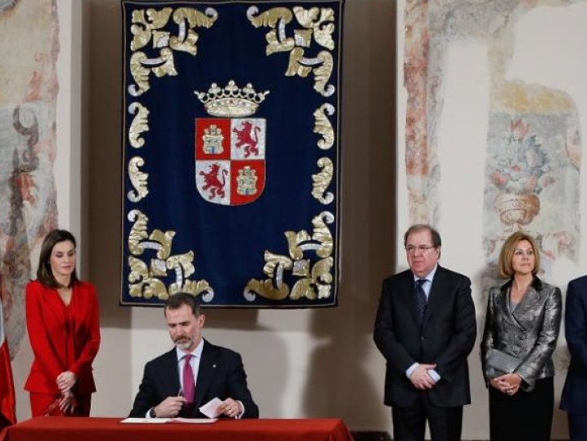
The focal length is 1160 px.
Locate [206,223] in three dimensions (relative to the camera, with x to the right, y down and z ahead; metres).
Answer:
(-0.59, 0.02, 7.95)

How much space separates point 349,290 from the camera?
8.30 m

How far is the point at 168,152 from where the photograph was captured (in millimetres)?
7991

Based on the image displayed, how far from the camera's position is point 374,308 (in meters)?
8.25

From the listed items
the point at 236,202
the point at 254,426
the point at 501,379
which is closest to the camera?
the point at 254,426

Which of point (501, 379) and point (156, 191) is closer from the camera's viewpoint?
point (501, 379)

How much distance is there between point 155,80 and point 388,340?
259 cm

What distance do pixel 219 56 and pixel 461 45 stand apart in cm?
165

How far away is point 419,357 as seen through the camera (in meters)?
6.70

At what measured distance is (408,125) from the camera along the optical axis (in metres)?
7.74

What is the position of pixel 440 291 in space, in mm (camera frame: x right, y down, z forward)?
(858, 415, 6760)

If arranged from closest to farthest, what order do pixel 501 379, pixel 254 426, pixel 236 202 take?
pixel 254 426
pixel 501 379
pixel 236 202

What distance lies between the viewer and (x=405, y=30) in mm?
7771

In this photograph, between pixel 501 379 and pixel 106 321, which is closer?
pixel 501 379

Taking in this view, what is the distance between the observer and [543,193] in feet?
25.1

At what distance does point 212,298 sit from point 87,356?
44.3 inches

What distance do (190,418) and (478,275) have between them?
2552 mm

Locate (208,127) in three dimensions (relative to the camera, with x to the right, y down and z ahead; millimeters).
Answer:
(-577, -632, 7967)

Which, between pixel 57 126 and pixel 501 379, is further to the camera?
pixel 57 126

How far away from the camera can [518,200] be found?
301 inches

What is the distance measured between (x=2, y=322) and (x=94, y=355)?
892mm

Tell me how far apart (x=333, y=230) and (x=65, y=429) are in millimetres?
2853

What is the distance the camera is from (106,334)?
8472mm
